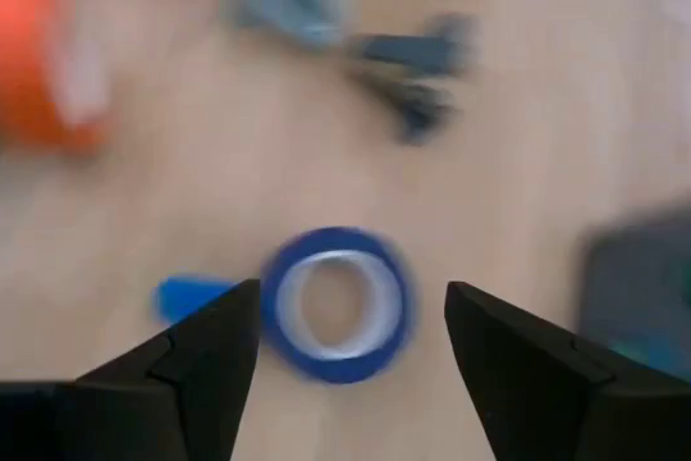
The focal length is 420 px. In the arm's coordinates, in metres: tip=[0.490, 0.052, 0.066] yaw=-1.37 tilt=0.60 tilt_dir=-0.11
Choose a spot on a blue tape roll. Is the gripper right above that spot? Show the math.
Blue tape roll: pixel (342, 364)
Spot straight below the gripper: (310, 308)
Offset right in the image ≈ 0.008 m
Offset up in the image ≈ -0.021 m
Image right, in the arm's axes = (cos(yaw), sin(yaw)) = (cos(-1.37), sin(-1.37)) = (0.199, -0.980)
Image up, in the arm's axes = (-sin(yaw), cos(yaw)) = (0.980, 0.199)
Move = offset right · image right + offset up · image up = 0.008 · (0.199, -0.980) + (-0.021) · (0.980, 0.199) = (-0.019, -0.012) m
Goal = tip + move = (0.490, 0.052) + (-0.019, -0.012) = (0.471, 0.040) m
Length of the move = √((-0.019)² + (-0.012)²) = 0.022 m
Lined up (within 0.02 m)? 0.022 ≥ 0.02, so no
